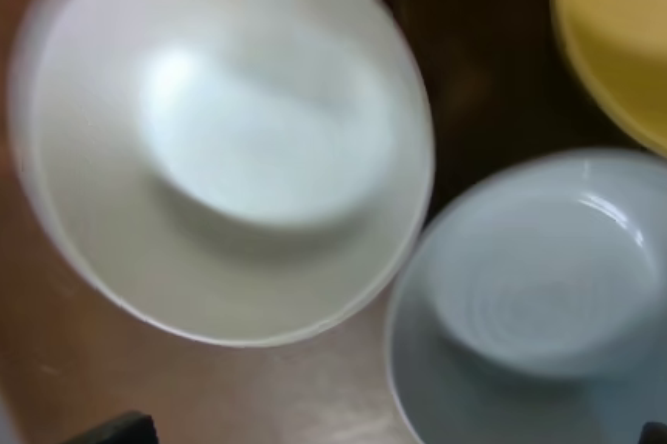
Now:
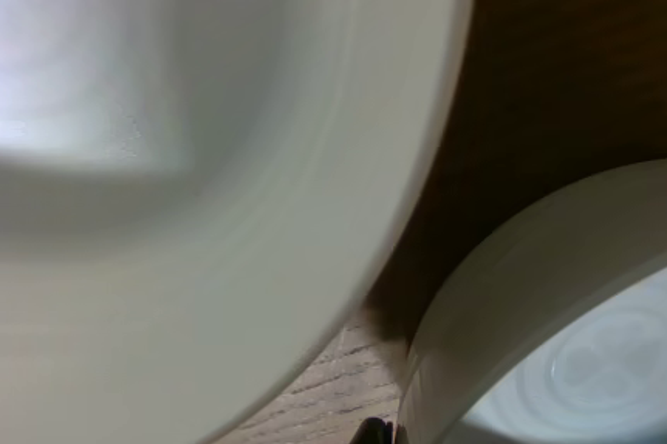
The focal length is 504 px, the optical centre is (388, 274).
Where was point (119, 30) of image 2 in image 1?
[313, 171]
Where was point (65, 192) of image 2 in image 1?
[285, 240]
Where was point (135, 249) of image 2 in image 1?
[316, 260]
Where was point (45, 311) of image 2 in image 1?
[280, 285]
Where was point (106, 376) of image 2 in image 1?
[309, 302]
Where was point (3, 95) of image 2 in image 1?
[265, 200]
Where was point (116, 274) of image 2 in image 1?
[308, 270]
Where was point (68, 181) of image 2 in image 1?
[286, 235]
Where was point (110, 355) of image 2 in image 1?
[309, 296]
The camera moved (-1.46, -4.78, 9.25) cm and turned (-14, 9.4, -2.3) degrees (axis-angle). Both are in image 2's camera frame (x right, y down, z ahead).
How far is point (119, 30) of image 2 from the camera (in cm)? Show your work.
In image 1: (313, 171)
Lens distortion: small
Corrected for the turn = (313, 171) rotated by (14, -9.4, 2.3) degrees = (222, 20)
Disparity in x = 222 - 119 = 103 px
Pixels from centre = 222 - 388 = -166 px
Depth = (focal length * move right - pixels from centre * move ahead) / disparity = (504 * (-1.46) - (-166) * 9.25) / 103 = (-735.84 - (-1535.5)) / 103 = 799.66 / 103 = 7.8 cm
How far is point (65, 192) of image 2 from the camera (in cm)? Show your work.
In image 1: (285, 240)
Lens distortion: small
Corrected for the turn = (285, 240) rotated by (14, -9.4, 2.3) degrees = (191, 100)
Disparity in x = 191 - 65 = 126 px
Pixels from centre = 191 - 388 = -197 px
Depth = (focal length * move right - pixels from centre * move ahead) / disparity = (504 * (-1.46) - (-197) * 9.25) / 126 = (-735.84 - (-1822.25)) / 126 = 1086.41 / 126 = 8.6 cm
